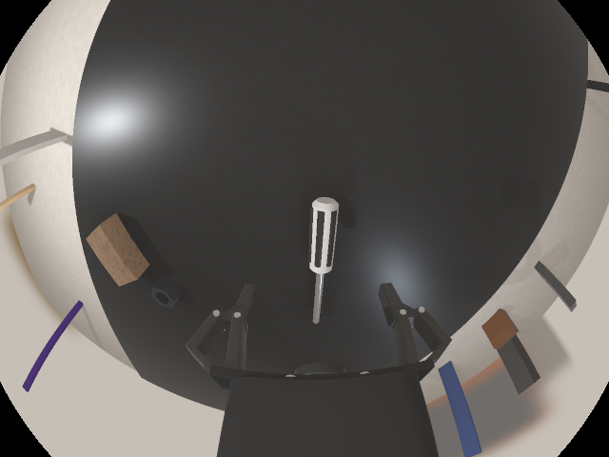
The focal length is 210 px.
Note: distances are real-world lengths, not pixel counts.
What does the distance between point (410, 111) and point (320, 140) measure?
0.242 feet

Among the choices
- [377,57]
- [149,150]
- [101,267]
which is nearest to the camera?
[377,57]

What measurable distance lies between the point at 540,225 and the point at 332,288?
320 mm

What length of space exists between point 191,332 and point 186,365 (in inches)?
6.59

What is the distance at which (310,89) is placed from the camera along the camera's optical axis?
12.5 centimetres

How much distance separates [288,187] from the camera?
0.524 feet

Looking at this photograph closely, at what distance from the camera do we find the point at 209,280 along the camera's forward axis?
208mm

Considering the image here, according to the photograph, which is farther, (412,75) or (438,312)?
(438,312)

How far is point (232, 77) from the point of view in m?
0.119

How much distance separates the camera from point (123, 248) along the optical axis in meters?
0.170

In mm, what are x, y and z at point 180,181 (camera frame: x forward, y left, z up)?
(157, 106, 40)

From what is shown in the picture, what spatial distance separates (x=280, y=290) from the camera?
0.211 m

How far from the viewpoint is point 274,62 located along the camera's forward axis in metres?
0.115

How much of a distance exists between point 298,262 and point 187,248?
0.365 feet

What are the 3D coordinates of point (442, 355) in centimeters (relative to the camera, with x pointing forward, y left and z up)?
(170.6, -153.9, -141.2)

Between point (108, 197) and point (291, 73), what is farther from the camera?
point (108, 197)

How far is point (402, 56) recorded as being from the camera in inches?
4.24
